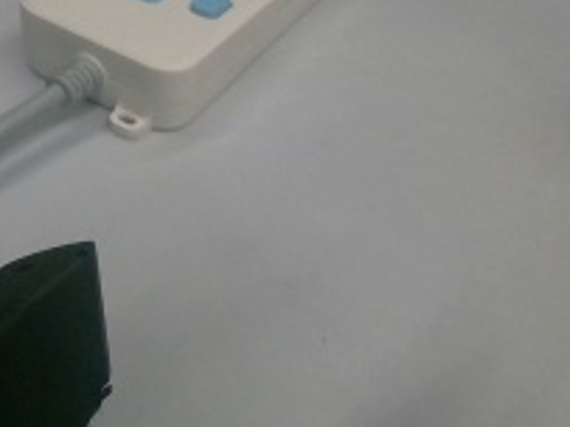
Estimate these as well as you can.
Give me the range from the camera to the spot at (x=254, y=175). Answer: 23.1 centimetres
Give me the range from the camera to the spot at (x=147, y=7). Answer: 24.1 centimetres
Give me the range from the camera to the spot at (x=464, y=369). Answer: 19.0 centimetres
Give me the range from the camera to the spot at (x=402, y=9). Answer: 34.3 centimetres
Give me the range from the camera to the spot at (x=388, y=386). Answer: 18.1 centimetres
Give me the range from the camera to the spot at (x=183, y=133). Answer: 24.0 centimetres
